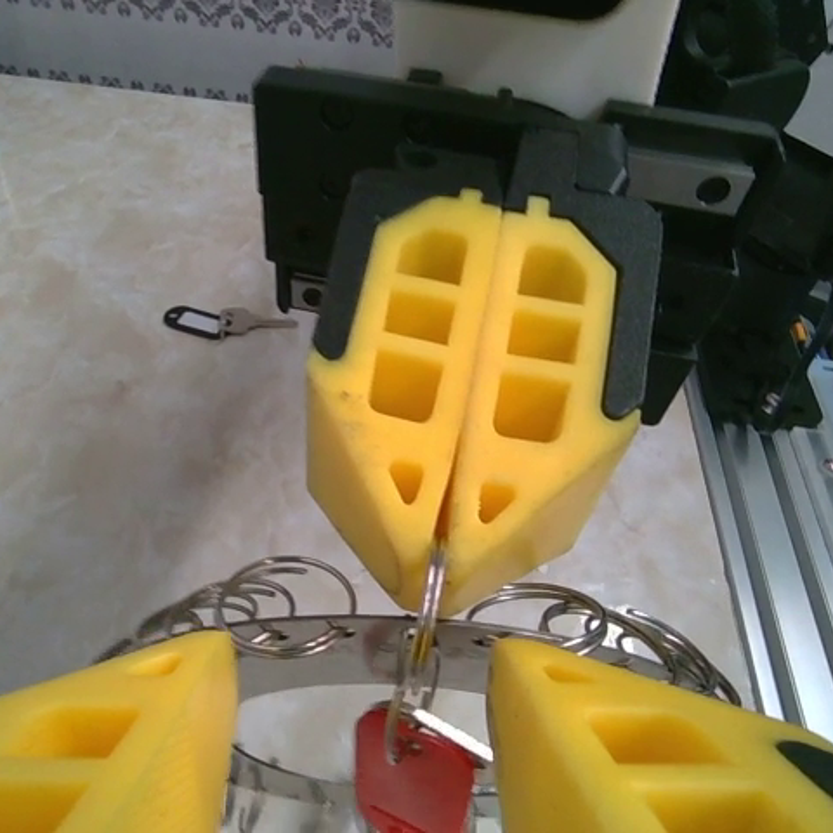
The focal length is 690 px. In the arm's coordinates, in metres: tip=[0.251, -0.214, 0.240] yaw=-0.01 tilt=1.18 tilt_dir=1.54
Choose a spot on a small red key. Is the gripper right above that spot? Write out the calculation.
Small red key: pixel (417, 793)
Going straight down, the gripper lands at: (353, 752)
Gap right in the image ~ 0.011 m
Gap up in the image ~ -0.006 m
Image right, in the arm's axes = (cos(yaw), sin(yaw)) = (cos(-0.01), sin(-0.01)) = (1.000, -0.010)
Image up, in the arm's axes = (-sin(yaw), cos(yaw)) = (0.010, 1.000)
Move = gap right * image right + gap up * image up = 0.011 * (1.000, -0.010) + (-0.006) * (0.010, 1.000) = (0.011, -0.006) m
New position = tip + move = (0.251, -0.214) + (0.011, -0.006) = (0.262, -0.220) m
Length of the move = sqrt(0.011**2 + (-0.006)**2) = 0.013 m
Lined up (within 0.02 m)? 0.013 < 0.02, so yes
